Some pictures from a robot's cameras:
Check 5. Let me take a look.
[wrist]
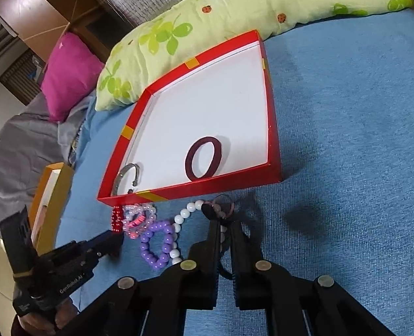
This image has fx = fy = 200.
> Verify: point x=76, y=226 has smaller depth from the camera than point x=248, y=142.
No.
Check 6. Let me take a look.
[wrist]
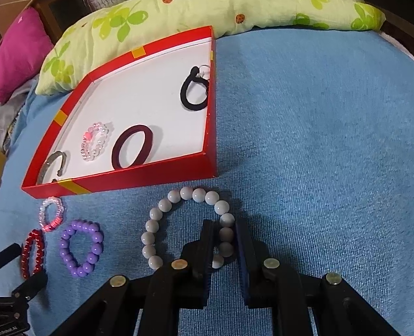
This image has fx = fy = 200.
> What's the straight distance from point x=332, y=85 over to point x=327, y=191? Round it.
distance from point x=332, y=85 to point x=327, y=191 is roughly 13 cm
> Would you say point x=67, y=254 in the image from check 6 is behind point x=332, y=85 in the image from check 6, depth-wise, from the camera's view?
No.
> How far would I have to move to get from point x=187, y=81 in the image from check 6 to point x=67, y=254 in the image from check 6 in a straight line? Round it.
The Euclidean distance from point x=187, y=81 in the image from check 6 to point x=67, y=254 in the image from check 6 measures 21 cm.
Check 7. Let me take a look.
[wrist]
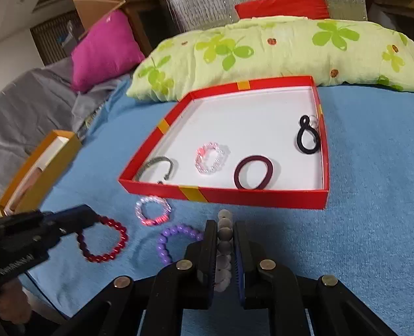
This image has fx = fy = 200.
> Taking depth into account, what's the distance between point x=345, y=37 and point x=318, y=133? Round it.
The distance separating point x=345, y=37 and point x=318, y=133 is roughly 24 cm.
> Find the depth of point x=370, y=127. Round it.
The range from the camera to point x=370, y=127 is 22 cm.
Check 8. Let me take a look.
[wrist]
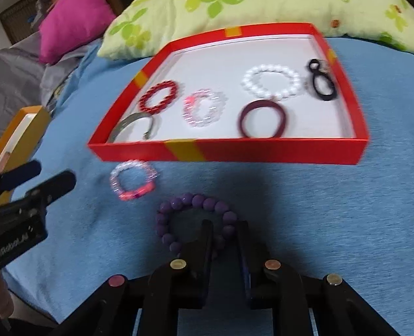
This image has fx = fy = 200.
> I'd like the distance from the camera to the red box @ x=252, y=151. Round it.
Judging by eye, the red box @ x=252, y=151 is 14 cm from the camera.
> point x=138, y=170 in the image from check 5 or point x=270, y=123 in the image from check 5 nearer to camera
Of point x=138, y=170 in the image from check 5 and point x=270, y=123 in the image from check 5, the shallower in depth is point x=270, y=123 in the image from check 5.
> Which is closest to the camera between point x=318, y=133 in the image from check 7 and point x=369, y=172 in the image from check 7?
Of point x=318, y=133 in the image from check 7 and point x=369, y=172 in the image from check 7, the shallower in depth is point x=369, y=172 in the image from check 7.
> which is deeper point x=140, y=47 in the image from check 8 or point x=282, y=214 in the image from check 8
Of point x=140, y=47 in the image from check 8 and point x=282, y=214 in the image from check 8, the one sitting further away is point x=140, y=47 in the image from check 8.
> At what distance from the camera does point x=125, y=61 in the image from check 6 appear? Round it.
Point x=125, y=61 in the image from check 6 appears at a camera distance of 32 cm.
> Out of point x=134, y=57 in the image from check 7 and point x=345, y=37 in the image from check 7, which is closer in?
Comparing point x=134, y=57 in the image from check 7 with point x=345, y=37 in the image from check 7, the nearer to the camera is point x=345, y=37 in the image from check 7.
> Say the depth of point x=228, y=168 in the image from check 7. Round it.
The range from the camera to point x=228, y=168 in the image from check 7 is 25 cm.
